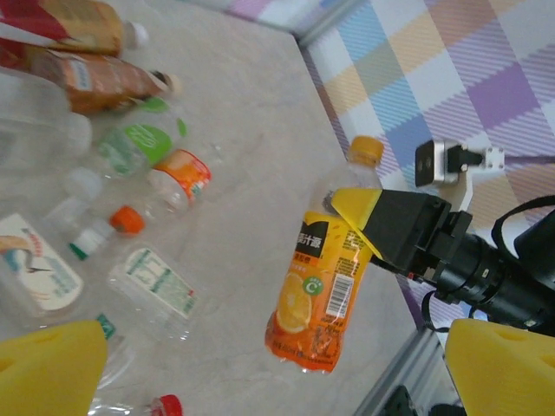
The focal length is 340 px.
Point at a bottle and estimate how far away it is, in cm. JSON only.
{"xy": [309, 320], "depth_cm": 27.1}
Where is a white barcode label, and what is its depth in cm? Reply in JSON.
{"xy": [338, 303], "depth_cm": 27.2}
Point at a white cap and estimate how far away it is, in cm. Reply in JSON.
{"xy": [83, 184], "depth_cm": 30.6}
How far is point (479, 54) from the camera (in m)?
0.619
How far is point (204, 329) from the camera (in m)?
0.387
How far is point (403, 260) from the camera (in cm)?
25.8
